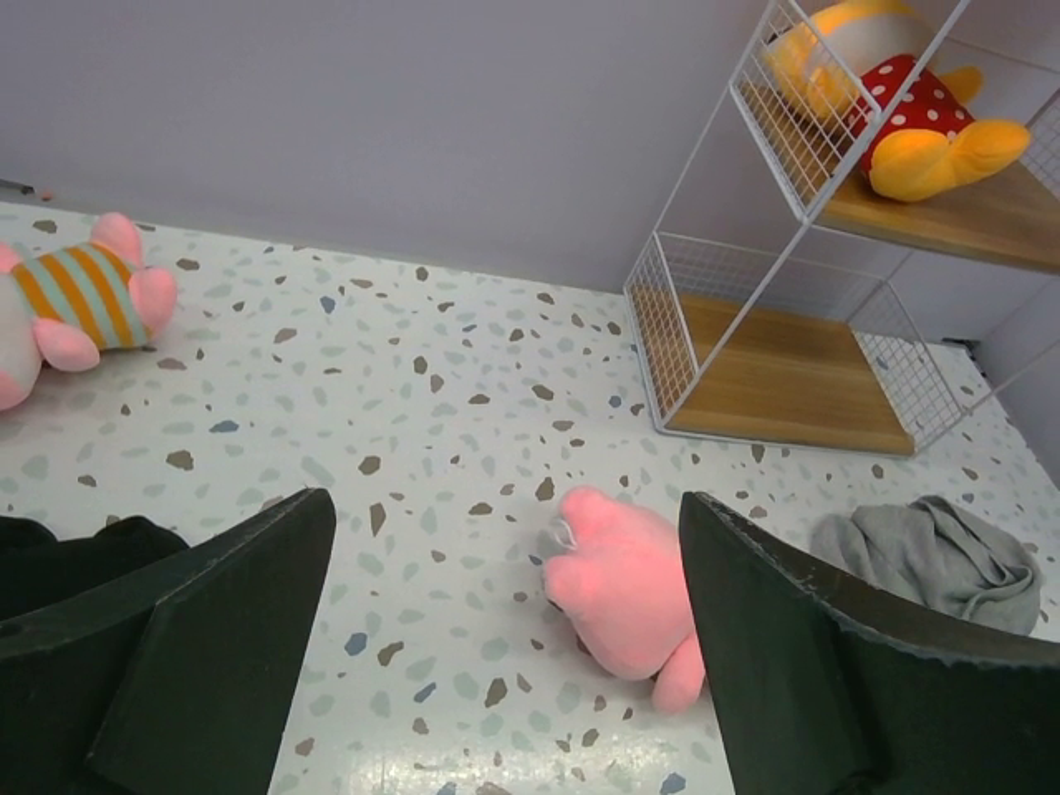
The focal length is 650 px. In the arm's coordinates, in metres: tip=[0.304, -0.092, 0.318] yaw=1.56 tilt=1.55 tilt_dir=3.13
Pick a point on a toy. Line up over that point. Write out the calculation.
Toy: pixel (620, 588)
Where the gripper would land: (380, 776)
Gap right in the image ≈ 0.126 m
Gap up in the image ≈ 0.097 m
Image right, in the arm's axes = (cos(yaw), sin(yaw)) = (cos(1.56), sin(1.56)) = (0.011, 1.000)
Image up, in the arm's axes = (-sin(yaw), cos(yaw)) = (-1.000, 0.011)
Move = gap right * image right + gap up * image up = 0.126 * (0.011, 1.000) + 0.097 * (-1.000, 0.011) = (-0.096, 0.127) m
Goal = tip + move = (0.304, -0.092) + (-0.096, 0.127) = (0.208, 0.035) m
Length of the move = sqrt((-0.096)^2 + 0.127^2) = 0.159 m
Lined up before the move (within 0.02 m)? 0.159 >= 0.02, so no
